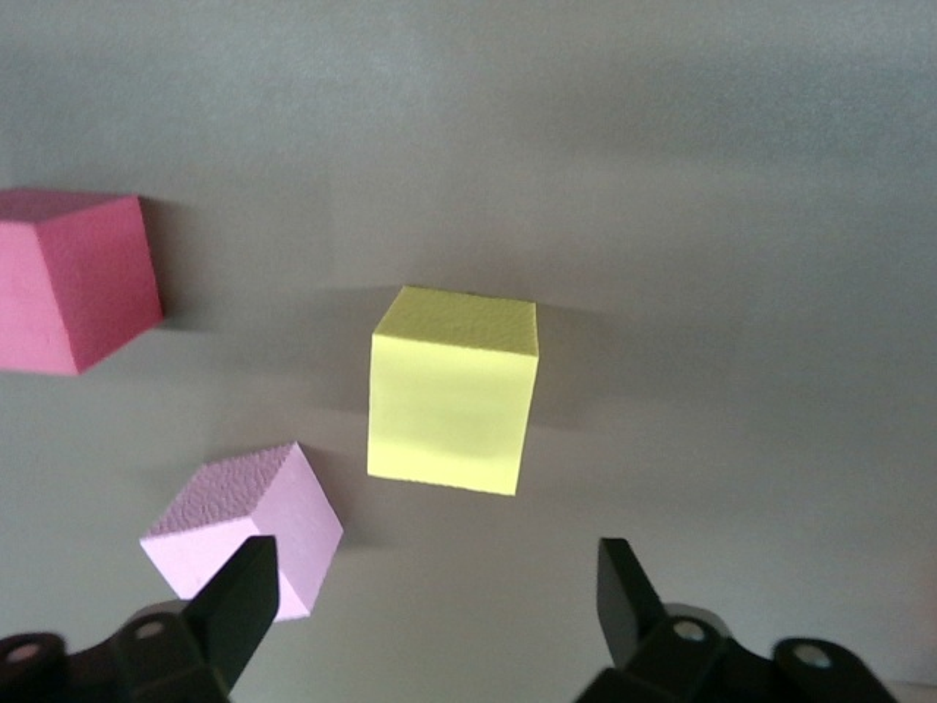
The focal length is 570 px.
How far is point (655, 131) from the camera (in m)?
0.222
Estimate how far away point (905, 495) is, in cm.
28.6
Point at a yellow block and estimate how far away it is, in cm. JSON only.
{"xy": [454, 355], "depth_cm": 20.5}
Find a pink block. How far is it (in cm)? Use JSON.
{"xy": [79, 293], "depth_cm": 21.8}
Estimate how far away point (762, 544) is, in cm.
30.6
